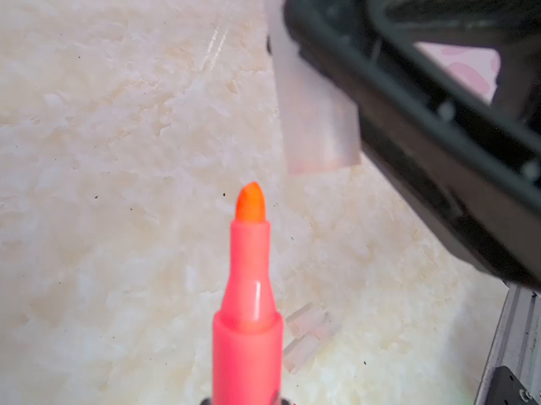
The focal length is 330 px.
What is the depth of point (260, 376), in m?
0.07
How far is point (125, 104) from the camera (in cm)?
35.1
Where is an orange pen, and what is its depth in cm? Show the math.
Location: (246, 324)
Edges: (213, 353), (282, 354)
Size in the image = √((282 - 213)² + (354 - 353)²) = 69 px
True size ≈ 1.4 cm
Distance = focal length × true size / size in the image = 330 × 1.4 / 69 = 6.7 cm
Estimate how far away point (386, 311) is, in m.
0.38
